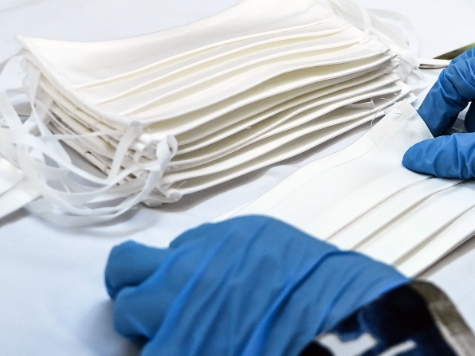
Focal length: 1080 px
distance camera to the blue latex glove @ (235, 304) - 45.2 cm.
camera-to-pleated white mask @ (386, 198) distance - 54.4 cm.
